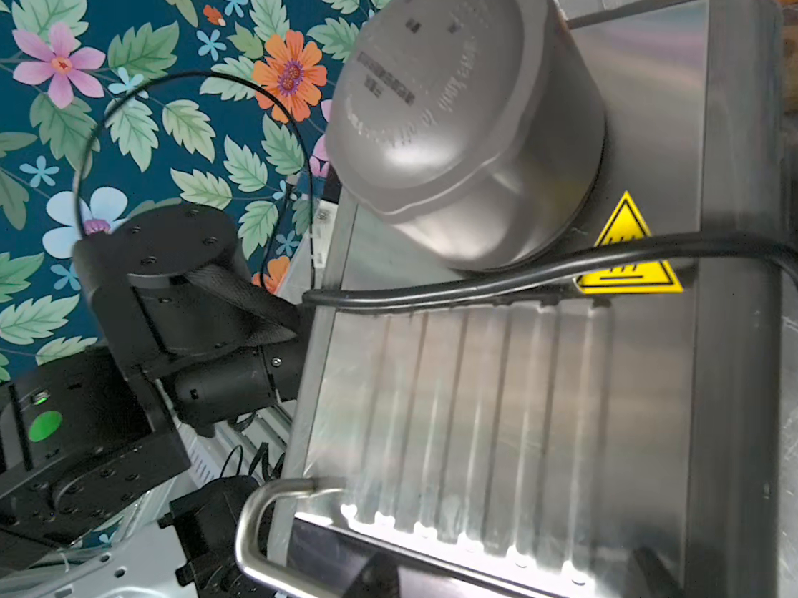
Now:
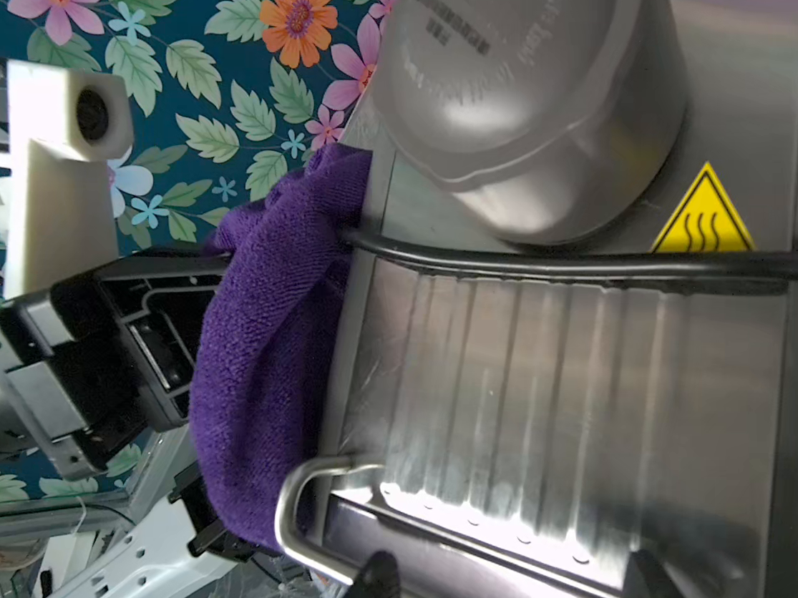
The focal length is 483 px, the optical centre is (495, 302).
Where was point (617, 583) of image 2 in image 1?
[556, 586]
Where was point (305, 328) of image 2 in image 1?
moved
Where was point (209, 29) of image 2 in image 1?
[204, 90]
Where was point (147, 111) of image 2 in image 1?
[143, 166]
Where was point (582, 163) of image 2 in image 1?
[504, 194]
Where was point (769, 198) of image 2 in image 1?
[678, 220]
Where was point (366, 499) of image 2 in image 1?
[328, 522]
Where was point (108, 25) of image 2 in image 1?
[108, 88]
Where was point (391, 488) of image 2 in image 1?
[351, 510]
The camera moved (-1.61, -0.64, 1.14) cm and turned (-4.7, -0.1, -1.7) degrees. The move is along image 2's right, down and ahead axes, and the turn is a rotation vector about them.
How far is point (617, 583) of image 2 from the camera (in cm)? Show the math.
Same point in image 1: (556, 586)
Lens distortion: small, but non-square pixels can throw off triangulation
Estimated depth ~ 11.8 cm
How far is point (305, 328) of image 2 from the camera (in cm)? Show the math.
Same point in image 1: it moved, so can't triangulate
Estimated depth ~ 17.8 cm
